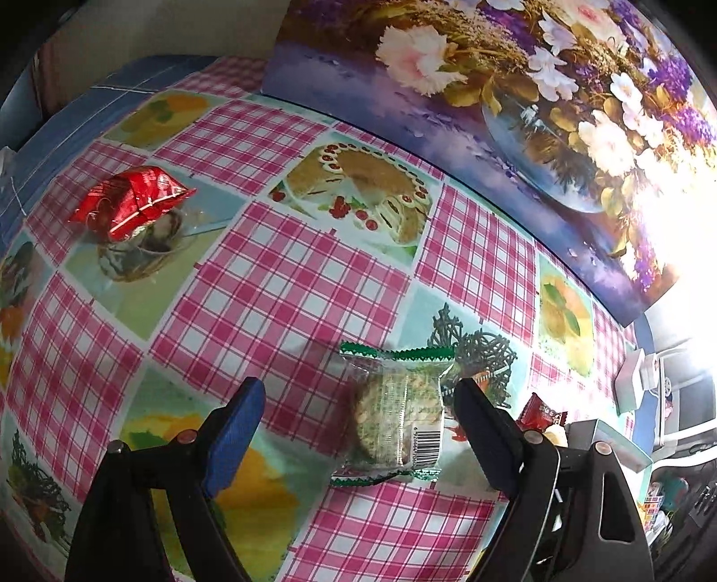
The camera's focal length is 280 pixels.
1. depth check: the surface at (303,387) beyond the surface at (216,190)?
no
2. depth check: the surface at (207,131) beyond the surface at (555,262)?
no
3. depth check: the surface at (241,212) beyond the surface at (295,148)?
no
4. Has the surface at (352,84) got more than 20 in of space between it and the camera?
no
